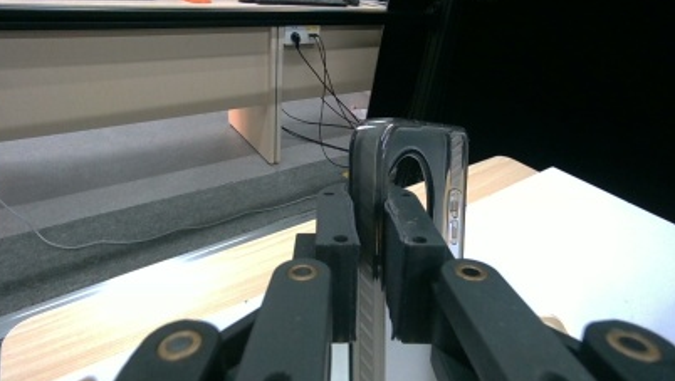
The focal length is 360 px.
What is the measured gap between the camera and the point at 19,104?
3.910ft

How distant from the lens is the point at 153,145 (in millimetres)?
1932

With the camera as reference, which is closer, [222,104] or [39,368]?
[39,368]

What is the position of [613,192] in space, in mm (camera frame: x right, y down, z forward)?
(791, 5, 1045)

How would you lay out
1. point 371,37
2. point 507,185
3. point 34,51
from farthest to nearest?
1. point 371,37
2. point 34,51
3. point 507,185

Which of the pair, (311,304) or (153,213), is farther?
(153,213)

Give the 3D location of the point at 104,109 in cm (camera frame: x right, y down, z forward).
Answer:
(-87.2, -30.2, 133.8)

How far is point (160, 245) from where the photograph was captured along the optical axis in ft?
4.364

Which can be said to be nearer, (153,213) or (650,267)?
(650,267)

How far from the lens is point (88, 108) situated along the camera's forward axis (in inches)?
51.44

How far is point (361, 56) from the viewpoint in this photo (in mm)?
1750

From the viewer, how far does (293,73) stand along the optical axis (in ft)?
5.353

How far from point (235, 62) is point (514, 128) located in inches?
43.33

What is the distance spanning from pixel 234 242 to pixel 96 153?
101.1 cm

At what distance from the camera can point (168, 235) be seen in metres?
1.376

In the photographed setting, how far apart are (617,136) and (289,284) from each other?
1236 mm

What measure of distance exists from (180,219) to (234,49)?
71.9cm

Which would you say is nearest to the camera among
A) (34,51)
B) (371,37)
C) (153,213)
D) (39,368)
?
(39,368)

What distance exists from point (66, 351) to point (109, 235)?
119.9 cm

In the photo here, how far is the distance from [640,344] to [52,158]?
7.290 ft

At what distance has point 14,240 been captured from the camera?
1282 mm

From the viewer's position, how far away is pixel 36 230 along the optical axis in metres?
1.318

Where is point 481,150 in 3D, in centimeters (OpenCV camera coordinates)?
(54.6, -15.4, 138.9)
